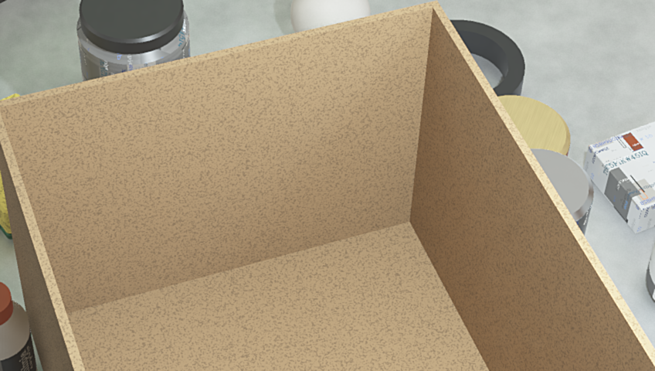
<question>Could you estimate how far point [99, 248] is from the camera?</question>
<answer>1089 millimetres.</answer>
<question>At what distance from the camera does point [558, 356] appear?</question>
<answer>975 millimetres.</answer>
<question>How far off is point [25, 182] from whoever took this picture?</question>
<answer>1016 millimetres.</answer>
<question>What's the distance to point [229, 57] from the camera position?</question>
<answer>1001 millimetres.</answer>
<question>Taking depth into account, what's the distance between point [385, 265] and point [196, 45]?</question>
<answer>281 millimetres.</answer>
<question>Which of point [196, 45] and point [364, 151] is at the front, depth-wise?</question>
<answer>Point [364, 151].</answer>
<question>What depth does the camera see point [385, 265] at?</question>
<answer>1167 millimetres.</answer>
